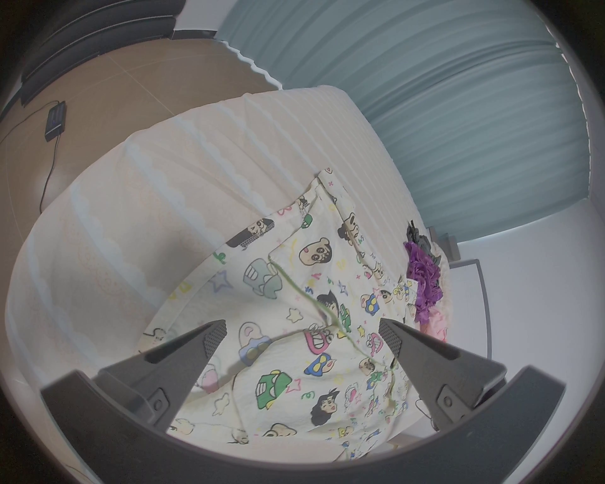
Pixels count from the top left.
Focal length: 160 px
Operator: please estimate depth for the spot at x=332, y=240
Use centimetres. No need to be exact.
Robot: Roughly 25 centimetres from the viewpoint.
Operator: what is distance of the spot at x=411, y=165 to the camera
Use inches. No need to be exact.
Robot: Maybe 46 inches.
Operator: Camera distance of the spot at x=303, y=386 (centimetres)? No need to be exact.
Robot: Depth: 16 centimetres.
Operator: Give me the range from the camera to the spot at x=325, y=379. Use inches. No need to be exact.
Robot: 7 inches.
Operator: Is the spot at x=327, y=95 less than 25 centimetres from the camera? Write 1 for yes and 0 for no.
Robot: 0
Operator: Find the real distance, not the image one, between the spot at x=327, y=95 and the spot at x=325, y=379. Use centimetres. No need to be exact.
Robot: ~87 centimetres
